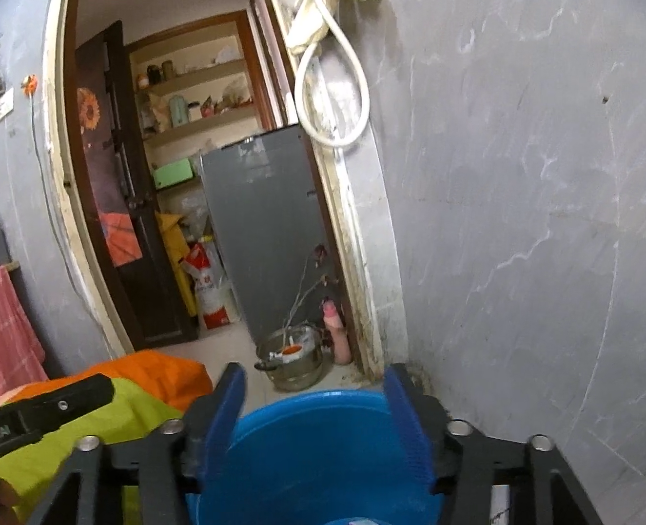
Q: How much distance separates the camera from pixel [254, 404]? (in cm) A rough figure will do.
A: 95 centimetres or so.
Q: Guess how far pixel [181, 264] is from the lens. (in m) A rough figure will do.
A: Close to 1.55 metres.
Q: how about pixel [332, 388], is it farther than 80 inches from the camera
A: No.
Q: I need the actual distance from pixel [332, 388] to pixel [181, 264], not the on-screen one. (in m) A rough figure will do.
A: Around 1.11 metres, point to point.
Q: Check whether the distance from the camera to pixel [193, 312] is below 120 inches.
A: Yes.
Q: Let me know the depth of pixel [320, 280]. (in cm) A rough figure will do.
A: Its depth is about 113 centimetres.
